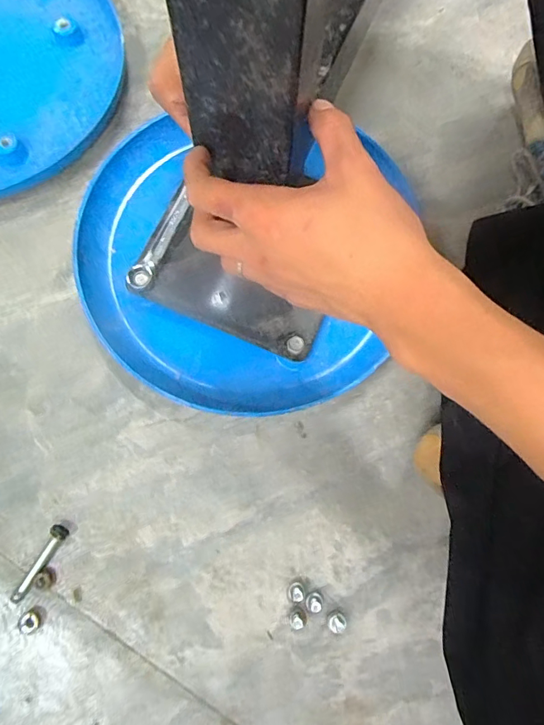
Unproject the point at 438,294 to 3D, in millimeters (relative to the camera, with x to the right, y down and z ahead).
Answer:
(69, -29, 184)

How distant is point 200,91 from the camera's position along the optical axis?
0.217 metres

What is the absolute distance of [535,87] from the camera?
15.10 inches

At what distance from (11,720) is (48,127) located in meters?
0.494

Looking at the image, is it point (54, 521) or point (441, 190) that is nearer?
point (54, 521)

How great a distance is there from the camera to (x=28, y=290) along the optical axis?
0.389 meters

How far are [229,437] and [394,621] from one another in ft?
0.626

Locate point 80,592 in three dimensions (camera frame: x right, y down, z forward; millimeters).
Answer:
(-146, 176, 336)

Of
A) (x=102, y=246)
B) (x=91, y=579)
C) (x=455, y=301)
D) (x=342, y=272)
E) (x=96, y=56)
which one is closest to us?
(x=455, y=301)

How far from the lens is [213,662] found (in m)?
0.330

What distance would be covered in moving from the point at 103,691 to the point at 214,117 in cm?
39.1

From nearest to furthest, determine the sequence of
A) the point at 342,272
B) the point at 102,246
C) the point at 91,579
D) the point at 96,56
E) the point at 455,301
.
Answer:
the point at 455,301, the point at 342,272, the point at 91,579, the point at 102,246, the point at 96,56

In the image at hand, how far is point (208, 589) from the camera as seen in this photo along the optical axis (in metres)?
0.340

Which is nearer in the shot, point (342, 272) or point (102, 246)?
point (342, 272)

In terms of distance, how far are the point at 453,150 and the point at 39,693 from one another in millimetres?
582

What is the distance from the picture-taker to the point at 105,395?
1.214 ft

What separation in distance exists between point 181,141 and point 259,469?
1.014 ft

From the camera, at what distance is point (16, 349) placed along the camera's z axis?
37.7 centimetres

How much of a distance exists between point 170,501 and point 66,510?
8.2 centimetres

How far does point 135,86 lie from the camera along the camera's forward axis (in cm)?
44.0

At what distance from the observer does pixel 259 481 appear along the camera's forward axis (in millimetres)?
359

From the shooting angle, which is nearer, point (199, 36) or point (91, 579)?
point (199, 36)

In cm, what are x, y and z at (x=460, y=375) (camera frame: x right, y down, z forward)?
(8.1, 0.5, 18.9)
